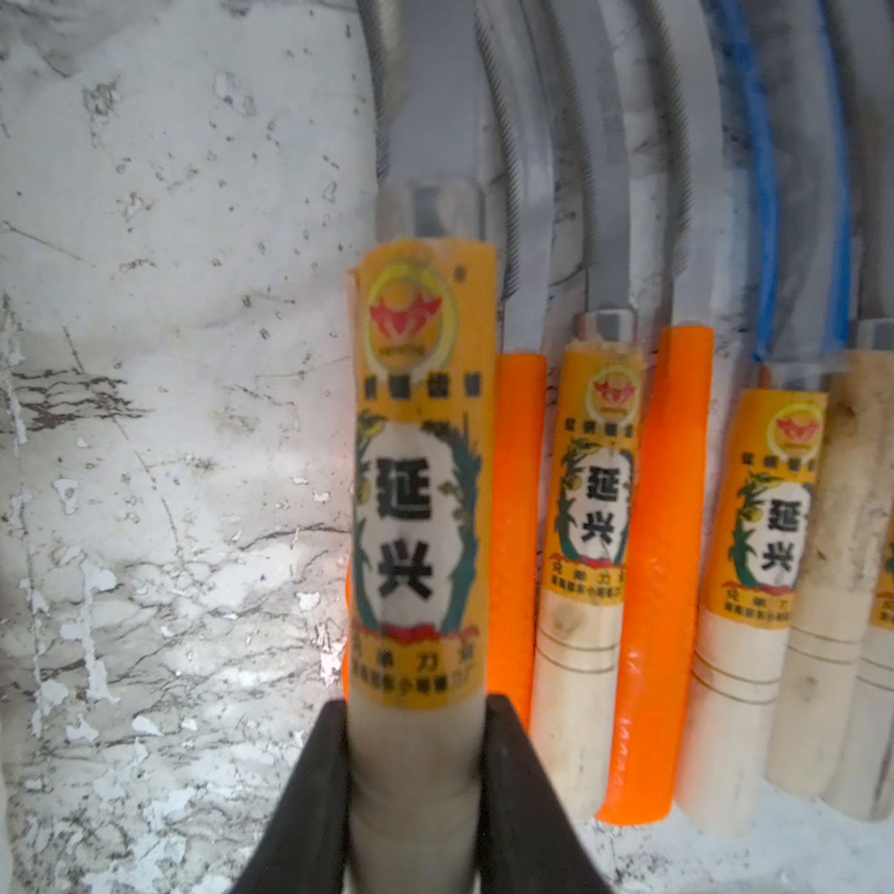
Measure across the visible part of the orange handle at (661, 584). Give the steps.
Physical span ≈ 14.0 cm
Edge pixels: (634, 824), (691, 326)
Span in pixels = √((691 - 634)² + (824 - 326)²) = 501 px
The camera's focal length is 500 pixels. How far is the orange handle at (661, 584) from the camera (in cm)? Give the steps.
Depth = focal length · physical span / span in pixels = 500 · 14.0 / 501 = 14.0 cm
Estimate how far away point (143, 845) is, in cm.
16.7
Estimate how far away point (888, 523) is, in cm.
14.8
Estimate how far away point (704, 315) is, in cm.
14.1
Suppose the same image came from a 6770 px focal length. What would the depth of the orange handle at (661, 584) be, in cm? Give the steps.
Depth = focal length · physical span / span in pixels = 6770 · 14.0 / 501 = 189.2 cm
